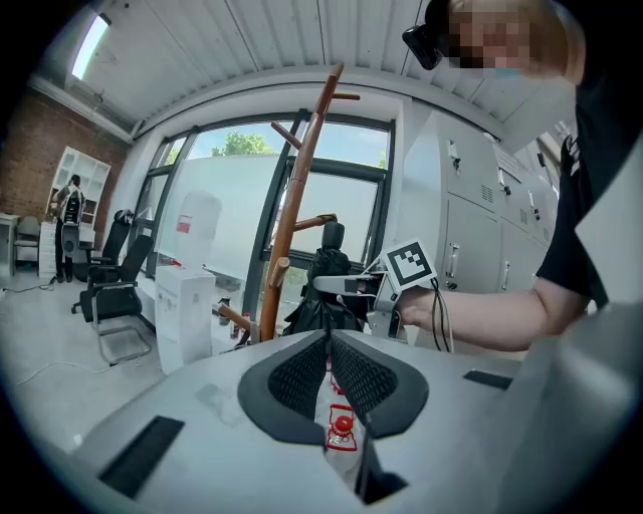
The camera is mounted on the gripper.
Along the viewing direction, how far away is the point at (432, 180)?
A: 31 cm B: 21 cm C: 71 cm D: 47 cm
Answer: D: 47 cm
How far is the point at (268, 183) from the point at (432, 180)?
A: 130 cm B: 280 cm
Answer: A: 130 cm
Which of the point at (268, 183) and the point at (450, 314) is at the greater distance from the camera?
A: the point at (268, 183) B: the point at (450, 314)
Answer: A: the point at (268, 183)
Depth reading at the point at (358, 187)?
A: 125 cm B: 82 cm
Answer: A: 125 cm
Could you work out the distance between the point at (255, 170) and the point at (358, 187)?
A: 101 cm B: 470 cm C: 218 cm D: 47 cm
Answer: A: 101 cm
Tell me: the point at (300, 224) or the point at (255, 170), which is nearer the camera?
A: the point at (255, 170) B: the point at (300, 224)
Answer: B: the point at (300, 224)
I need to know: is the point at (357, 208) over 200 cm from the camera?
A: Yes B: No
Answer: B: No
